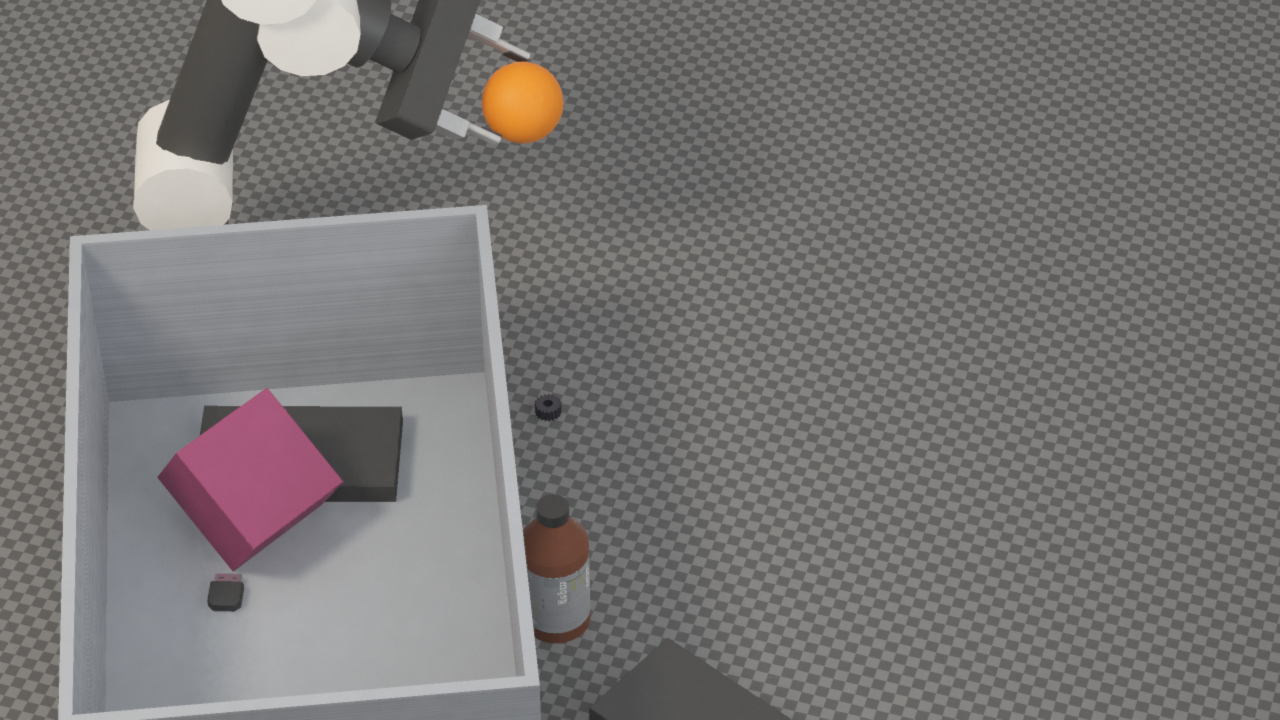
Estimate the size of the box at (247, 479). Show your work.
Real span ≈ 13.3 cm
Edges: (194, 522), (304, 434)
Span in pixels = √((304 - 194)² + (522 - 434)²) = 141 px
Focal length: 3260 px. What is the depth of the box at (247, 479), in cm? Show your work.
Depth = focal length · real span / span in pixels = 3260 · 13.3 / 141 = 307.5 cm
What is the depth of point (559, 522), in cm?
295.1
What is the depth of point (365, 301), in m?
3.20
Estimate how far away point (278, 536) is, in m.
3.12
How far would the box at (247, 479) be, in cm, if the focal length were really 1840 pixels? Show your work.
Depth = focal length · real span / span in pixels = 1840 · 13.3 / 141 = 173.6 cm
